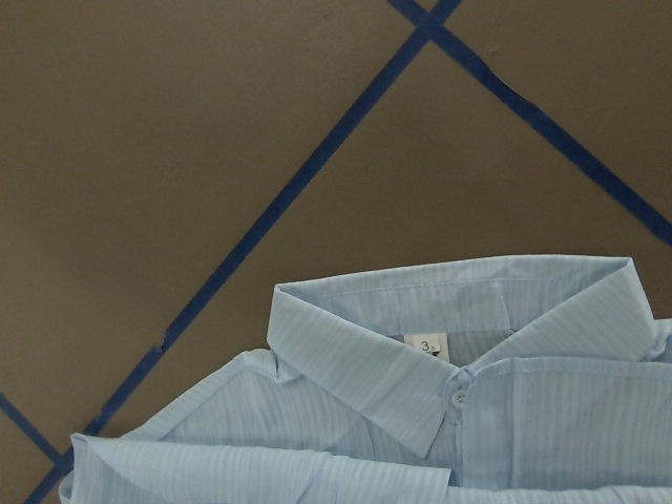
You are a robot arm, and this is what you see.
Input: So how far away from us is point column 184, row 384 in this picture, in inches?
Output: 12.8 in
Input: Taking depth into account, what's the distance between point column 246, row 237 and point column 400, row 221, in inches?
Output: 3.8 in
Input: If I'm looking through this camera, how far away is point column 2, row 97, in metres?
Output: 0.333 m
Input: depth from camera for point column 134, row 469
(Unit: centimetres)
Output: 32.8 cm
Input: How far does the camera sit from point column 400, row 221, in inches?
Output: 11.3 in
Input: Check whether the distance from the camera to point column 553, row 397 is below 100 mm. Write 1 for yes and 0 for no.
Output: 0
